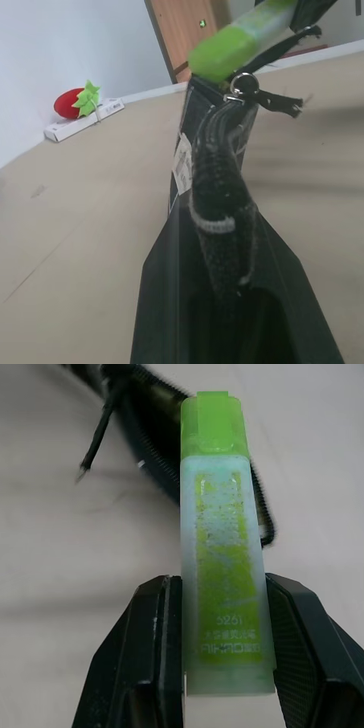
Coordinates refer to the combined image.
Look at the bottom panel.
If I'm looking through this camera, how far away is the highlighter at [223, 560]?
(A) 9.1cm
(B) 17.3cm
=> (A) 9.1cm
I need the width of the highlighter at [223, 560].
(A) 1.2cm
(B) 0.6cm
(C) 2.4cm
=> (C) 2.4cm
